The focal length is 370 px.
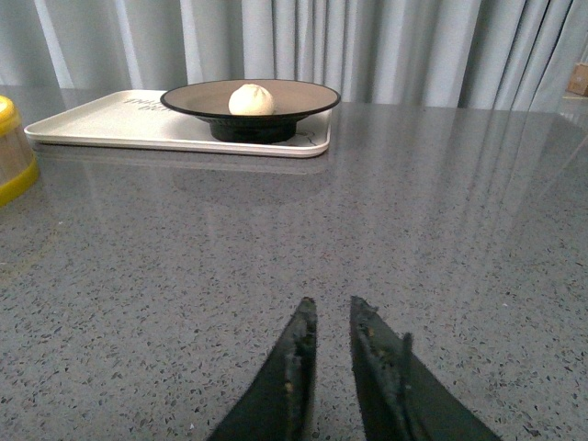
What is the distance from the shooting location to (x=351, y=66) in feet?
2.14

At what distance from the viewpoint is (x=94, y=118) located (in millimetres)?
553

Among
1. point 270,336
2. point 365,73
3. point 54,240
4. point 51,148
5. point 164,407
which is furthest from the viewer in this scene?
point 365,73

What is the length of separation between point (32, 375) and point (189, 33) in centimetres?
62.2

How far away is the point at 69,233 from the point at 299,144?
10.50 inches

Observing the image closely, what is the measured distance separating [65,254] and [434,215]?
28.3 cm

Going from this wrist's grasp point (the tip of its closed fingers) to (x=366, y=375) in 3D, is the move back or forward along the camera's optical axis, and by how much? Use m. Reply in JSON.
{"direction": "back", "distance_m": 0.018}

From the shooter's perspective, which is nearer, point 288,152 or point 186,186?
point 186,186

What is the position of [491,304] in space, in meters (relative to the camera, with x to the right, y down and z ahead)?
(0.117, 0.047, 0.215)

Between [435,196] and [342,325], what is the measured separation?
7.76 inches

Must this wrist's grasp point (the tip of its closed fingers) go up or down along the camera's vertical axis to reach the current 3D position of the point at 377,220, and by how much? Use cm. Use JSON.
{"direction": "up", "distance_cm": 2.6}

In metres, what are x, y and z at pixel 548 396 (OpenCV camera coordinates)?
(0.115, 0.078, 0.164)

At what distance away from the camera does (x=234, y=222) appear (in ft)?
0.96

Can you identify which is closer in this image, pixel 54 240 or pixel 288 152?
pixel 54 240

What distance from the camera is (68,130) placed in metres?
0.50

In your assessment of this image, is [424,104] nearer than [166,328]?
No

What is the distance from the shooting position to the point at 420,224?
0.29m

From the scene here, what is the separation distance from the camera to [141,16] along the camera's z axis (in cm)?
65.3

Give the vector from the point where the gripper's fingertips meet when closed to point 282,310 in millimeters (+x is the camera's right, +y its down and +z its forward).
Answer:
(-15, 26, 106)

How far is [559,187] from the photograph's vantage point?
36.5 centimetres

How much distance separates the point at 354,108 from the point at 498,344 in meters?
0.53

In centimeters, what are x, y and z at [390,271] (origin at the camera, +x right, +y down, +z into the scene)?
(6.3, 3.1, 24.1)

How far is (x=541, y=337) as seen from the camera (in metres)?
0.19

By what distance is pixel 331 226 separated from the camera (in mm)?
289

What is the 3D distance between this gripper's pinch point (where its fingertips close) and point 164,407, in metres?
0.10

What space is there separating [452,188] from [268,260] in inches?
8.37

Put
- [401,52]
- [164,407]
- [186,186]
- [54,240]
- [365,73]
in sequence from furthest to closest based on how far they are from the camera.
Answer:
1. [365,73]
2. [401,52]
3. [186,186]
4. [54,240]
5. [164,407]
